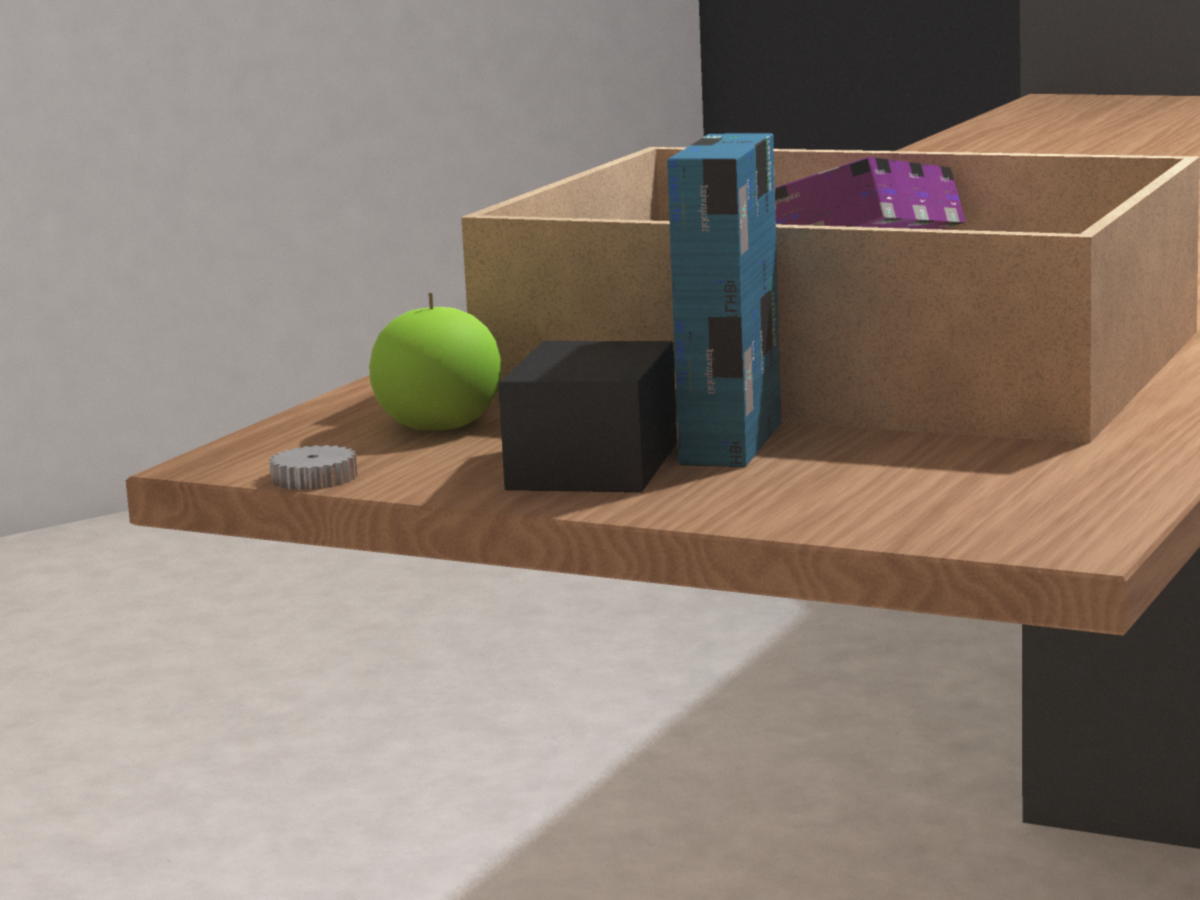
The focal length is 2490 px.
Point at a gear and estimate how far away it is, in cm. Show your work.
Location: (313, 467)
Edge pixels: (270, 471), (356, 463)
Span in pixels = √((356 - 270)² + (471 - 463)²) = 86 px
Actual span ≈ 5.0 cm
Depth = focal length · actual span / span in pixels = 2490 · 5.0 / 86 = 144.8 cm
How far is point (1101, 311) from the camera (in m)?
1.435
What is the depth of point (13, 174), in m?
4.563
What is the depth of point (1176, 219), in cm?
160.8
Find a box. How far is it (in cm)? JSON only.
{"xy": [872, 197], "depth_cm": 155.5}
